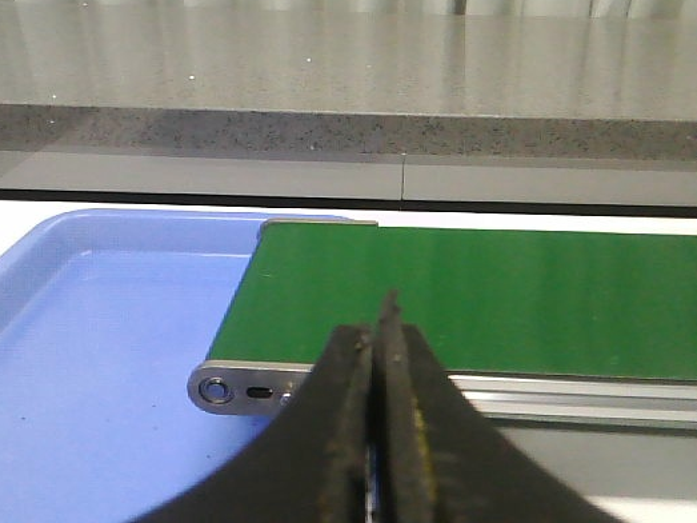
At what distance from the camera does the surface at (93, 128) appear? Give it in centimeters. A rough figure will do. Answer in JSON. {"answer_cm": 61}
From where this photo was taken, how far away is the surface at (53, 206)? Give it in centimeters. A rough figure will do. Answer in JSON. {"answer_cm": 63}
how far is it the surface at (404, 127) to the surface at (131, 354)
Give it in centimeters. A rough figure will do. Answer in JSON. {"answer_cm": 30}
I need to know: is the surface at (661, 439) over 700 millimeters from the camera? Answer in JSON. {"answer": false}
